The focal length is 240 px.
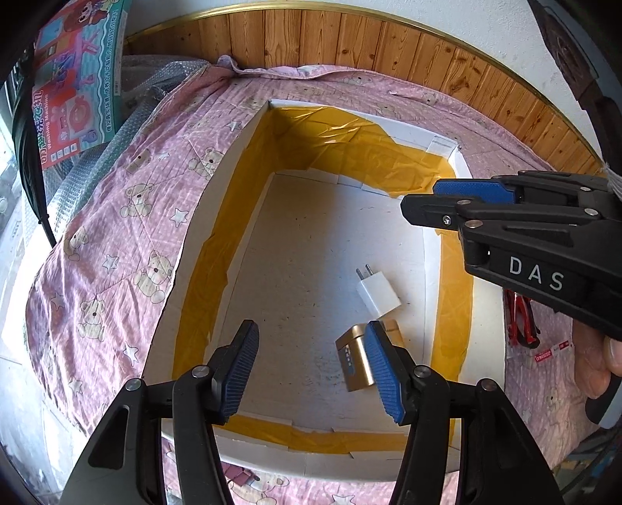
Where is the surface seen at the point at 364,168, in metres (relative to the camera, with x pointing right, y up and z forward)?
(0.069, 0.122, 0.285)

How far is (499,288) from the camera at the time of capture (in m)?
0.132

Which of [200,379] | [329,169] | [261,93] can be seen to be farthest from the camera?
[261,93]

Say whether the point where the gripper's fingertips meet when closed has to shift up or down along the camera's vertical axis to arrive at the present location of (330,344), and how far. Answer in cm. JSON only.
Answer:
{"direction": "down", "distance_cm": 4.6}

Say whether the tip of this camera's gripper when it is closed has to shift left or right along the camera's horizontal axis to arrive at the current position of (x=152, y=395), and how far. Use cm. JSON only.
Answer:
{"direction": "left", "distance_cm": 5.8}

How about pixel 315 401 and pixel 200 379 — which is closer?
pixel 200 379

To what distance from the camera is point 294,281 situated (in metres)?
0.256

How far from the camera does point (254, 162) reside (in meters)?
0.232

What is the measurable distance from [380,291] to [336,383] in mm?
103

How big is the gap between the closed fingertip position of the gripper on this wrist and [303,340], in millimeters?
108

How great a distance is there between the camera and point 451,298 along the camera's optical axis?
0.200 m

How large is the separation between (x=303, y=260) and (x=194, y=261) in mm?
133

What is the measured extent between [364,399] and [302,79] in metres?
0.639

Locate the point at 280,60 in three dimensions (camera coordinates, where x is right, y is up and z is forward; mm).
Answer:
(-79, 520, 442)

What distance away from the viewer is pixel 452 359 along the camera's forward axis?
0.566ft

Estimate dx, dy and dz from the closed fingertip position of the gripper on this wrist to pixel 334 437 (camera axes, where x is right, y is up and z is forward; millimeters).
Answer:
(20, -109, 28)

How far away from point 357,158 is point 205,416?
11.51 inches

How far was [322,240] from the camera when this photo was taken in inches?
11.01

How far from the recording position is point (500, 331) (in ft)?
0.397

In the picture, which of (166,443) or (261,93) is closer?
(166,443)

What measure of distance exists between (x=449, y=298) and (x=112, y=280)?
0.402m

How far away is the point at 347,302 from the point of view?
0.250 meters

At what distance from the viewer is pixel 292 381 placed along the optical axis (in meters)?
0.212

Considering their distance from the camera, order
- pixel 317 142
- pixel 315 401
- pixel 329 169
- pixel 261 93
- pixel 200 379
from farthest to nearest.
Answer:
pixel 261 93 > pixel 329 169 > pixel 317 142 > pixel 315 401 > pixel 200 379

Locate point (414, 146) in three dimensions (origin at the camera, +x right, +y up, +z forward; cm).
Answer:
(12.0, 13.6, 23.4)

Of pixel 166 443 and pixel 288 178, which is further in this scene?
pixel 288 178

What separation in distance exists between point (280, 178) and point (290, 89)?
0.940ft
